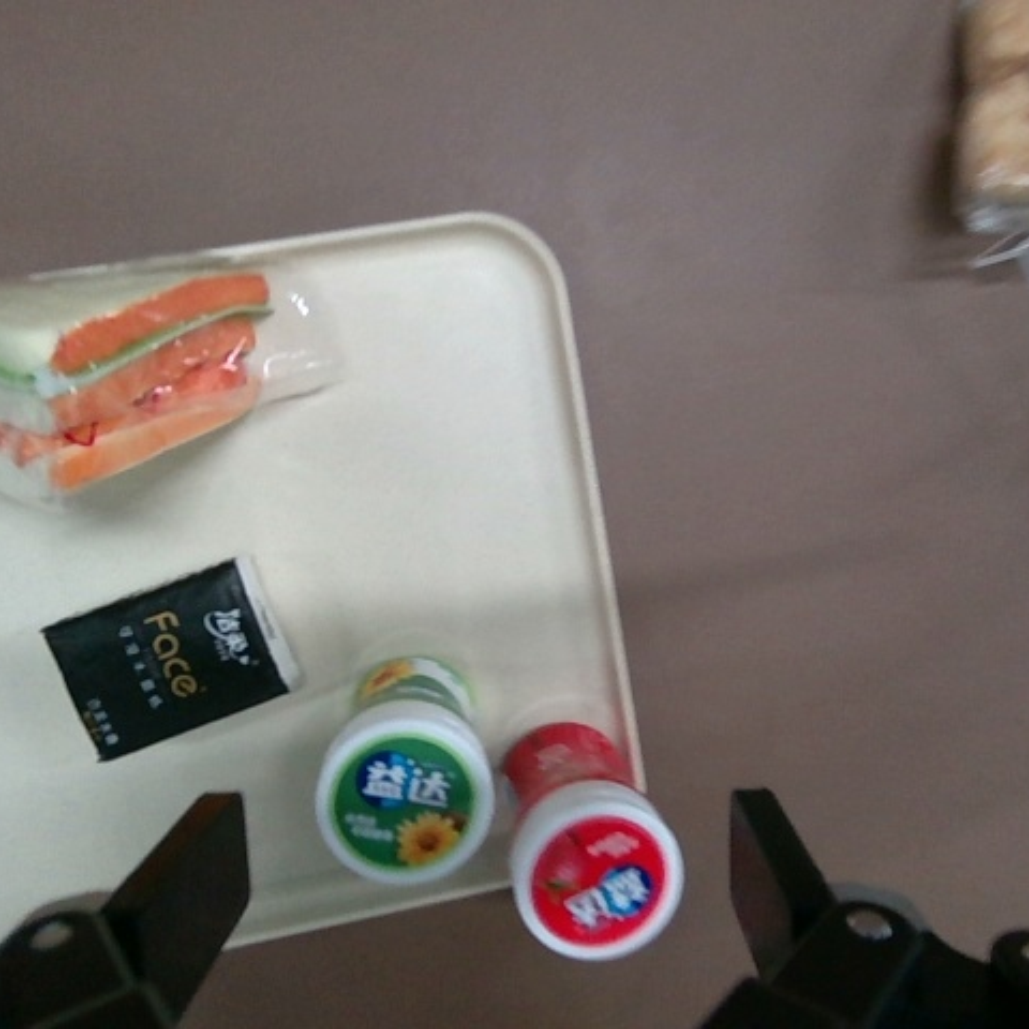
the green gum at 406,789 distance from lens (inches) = 9.9
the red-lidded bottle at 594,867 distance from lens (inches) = 10.5
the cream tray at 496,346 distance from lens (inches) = 12.9
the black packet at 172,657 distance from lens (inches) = 11.6
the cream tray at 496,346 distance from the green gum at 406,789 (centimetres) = 17.1
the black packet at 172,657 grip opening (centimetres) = 7.3
